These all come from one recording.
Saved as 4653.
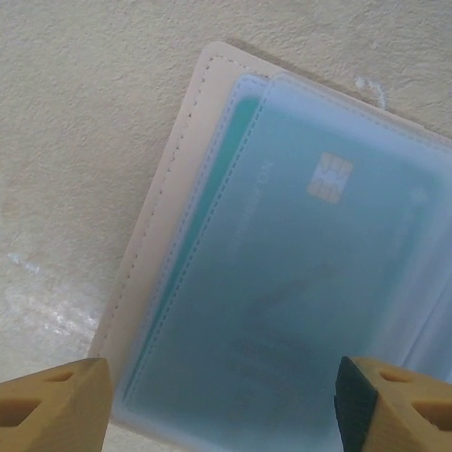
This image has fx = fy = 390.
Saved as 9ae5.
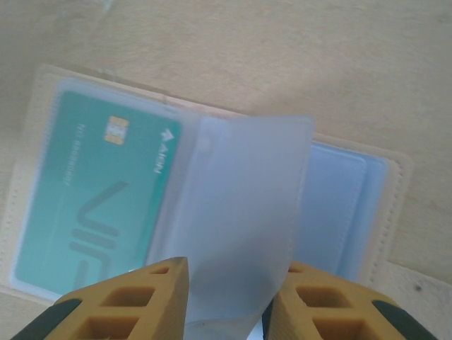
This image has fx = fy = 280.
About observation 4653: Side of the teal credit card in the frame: right.
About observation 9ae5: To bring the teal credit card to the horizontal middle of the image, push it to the right.
